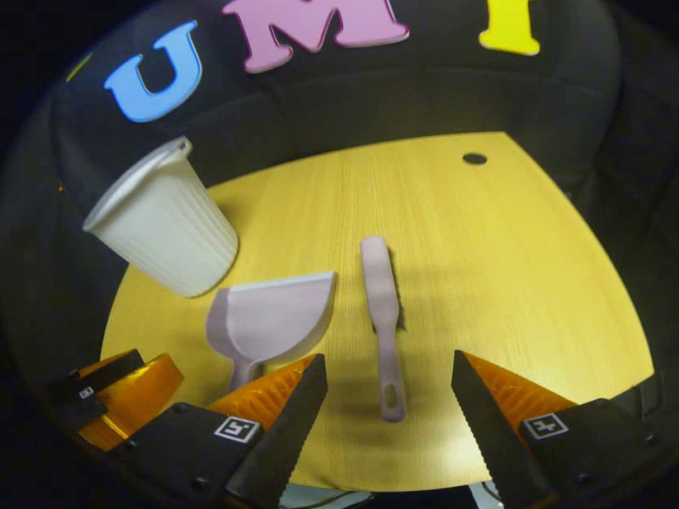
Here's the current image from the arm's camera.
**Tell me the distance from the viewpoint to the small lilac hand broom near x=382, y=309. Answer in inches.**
Roughly 10.6 in.

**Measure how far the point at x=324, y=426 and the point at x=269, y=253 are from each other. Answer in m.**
Best guess: 0.318 m.

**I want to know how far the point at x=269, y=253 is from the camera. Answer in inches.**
It's about 17.5 in away.

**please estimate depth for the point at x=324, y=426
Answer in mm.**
The camera is 230 mm from the point at x=324, y=426.

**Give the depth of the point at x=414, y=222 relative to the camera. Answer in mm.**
About 392 mm from the camera.

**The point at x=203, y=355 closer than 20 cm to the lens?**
No.

